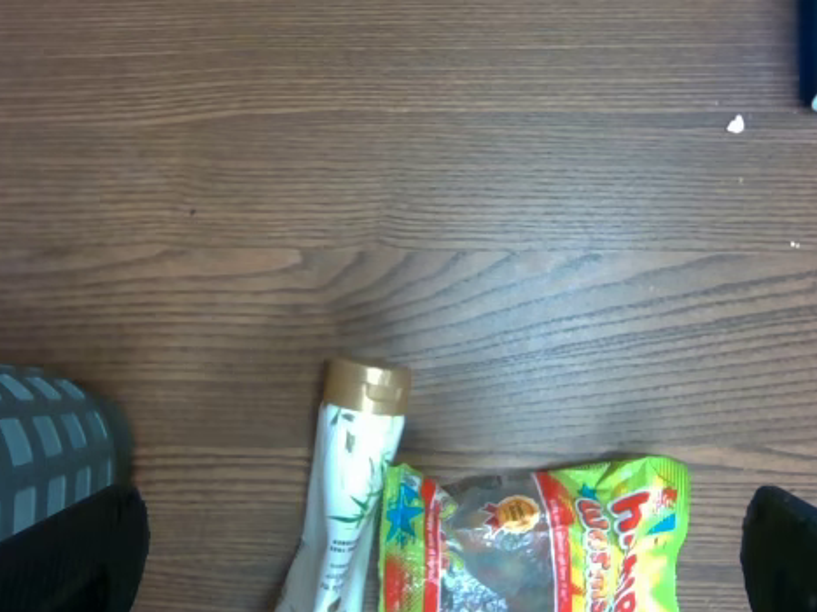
Q1. To slide the packet @ (530, 549) away from the gold cap @ (368, 385), which way should I push it, right or left, from the camera's view?
A1. right

Q2. In image pixels, stepping by dx = x of the gold cap @ (368, 385) minus x of the packet @ (530, 549) moves you which way, left or right?
A2. left

Q3. If this image loads line by line from the top down, which of the gold cap @ (368, 385) or the packet @ (530, 549) appears on screen first?
A3. the gold cap

